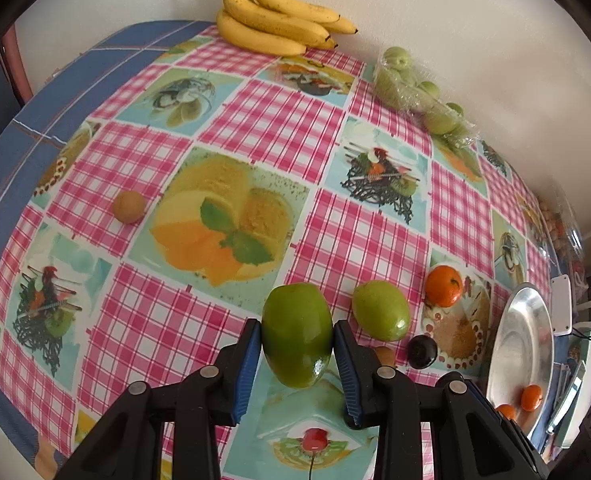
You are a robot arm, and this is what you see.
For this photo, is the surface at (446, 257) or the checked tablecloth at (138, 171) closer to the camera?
checked tablecloth at (138, 171)

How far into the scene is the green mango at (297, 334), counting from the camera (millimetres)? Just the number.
99

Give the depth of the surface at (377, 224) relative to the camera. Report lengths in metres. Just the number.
0.210

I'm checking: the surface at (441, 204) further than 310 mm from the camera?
Nope

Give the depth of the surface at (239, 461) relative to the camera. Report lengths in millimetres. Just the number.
115

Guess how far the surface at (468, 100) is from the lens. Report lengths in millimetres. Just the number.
317

